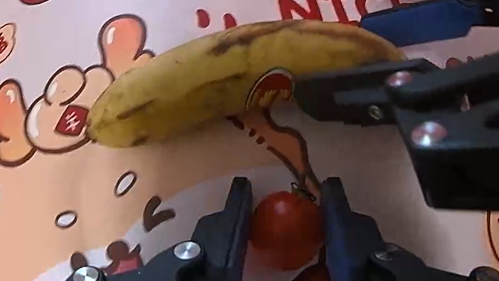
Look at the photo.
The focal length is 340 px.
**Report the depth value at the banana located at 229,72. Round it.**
About 12 cm.

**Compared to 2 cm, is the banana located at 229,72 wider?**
Yes.

